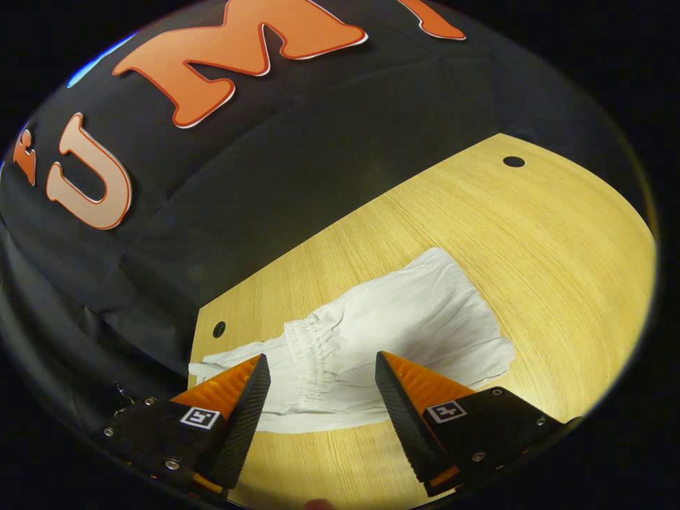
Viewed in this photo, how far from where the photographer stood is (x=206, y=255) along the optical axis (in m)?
0.476

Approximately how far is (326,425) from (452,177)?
21.89 inches

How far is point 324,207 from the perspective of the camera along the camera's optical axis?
1.554ft

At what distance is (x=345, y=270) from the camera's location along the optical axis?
424 mm

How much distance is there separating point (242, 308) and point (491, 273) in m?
0.530

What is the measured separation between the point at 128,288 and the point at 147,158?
0.449 m

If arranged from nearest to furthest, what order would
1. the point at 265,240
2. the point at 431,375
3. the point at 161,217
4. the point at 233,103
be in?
the point at 431,375 → the point at 233,103 → the point at 161,217 → the point at 265,240

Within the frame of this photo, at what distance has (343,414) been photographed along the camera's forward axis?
23.1cm

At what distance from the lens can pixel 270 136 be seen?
12.42 inches

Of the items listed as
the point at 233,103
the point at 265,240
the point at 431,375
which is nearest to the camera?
the point at 431,375

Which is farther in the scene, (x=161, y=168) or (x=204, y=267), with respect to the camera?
(x=204, y=267)

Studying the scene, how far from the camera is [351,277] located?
40.7 centimetres

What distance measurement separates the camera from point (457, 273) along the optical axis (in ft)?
0.924

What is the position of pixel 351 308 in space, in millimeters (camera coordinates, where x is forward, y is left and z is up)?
(338, -19, -92)

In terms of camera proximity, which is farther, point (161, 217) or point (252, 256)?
point (252, 256)

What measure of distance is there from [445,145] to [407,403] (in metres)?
0.529

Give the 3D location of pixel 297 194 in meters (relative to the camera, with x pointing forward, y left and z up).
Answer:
(0.427, 0.081, 0.136)

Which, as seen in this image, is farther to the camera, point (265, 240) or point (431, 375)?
point (265, 240)

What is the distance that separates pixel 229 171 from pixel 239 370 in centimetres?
36.5

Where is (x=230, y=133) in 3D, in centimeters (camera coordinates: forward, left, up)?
(28.7, 16.9, 22.7)

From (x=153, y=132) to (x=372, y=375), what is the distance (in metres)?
0.539

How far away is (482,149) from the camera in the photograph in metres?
0.418

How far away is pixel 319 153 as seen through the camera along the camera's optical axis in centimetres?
36.6
